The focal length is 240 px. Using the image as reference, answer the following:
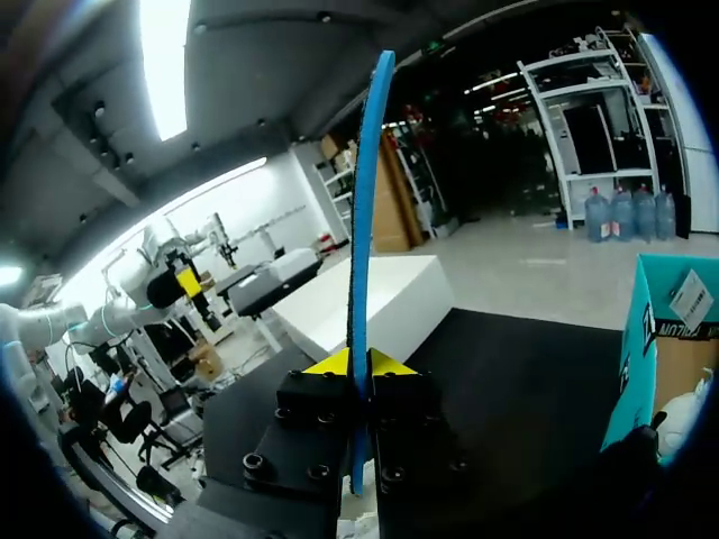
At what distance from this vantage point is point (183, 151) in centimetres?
318.7

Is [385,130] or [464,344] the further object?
[385,130]

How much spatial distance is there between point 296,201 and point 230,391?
460.8 cm

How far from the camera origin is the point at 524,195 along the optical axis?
284.5 cm

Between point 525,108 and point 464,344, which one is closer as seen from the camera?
point 464,344

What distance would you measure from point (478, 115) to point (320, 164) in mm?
3393

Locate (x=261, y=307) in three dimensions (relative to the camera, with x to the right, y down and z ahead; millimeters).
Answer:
(-650, 274, 1433)

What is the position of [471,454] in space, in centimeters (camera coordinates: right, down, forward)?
(14.7, 25.3, 21.6)

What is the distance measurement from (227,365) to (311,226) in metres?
3.28

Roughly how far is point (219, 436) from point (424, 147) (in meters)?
3.70

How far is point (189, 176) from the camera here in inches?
140.02

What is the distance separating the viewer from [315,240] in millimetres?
4920

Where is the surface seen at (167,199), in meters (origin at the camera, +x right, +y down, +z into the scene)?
(-3.759, -1.275, 3.363)

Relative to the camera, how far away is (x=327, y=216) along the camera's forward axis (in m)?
4.96

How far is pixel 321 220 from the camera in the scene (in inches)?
196.11

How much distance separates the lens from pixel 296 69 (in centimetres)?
268.0

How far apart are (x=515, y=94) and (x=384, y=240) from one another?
3087 millimetres

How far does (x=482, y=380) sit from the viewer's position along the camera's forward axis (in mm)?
324

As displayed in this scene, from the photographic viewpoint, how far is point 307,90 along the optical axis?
11.594ft

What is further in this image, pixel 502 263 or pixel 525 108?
pixel 525 108

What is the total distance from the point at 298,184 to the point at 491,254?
4.03 meters

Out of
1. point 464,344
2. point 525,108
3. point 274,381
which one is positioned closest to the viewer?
point 464,344

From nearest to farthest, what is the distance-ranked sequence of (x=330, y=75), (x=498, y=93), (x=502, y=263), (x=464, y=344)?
(x=464, y=344) < (x=502, y=263) < (x=498, y=93) < (x=330, y=75)
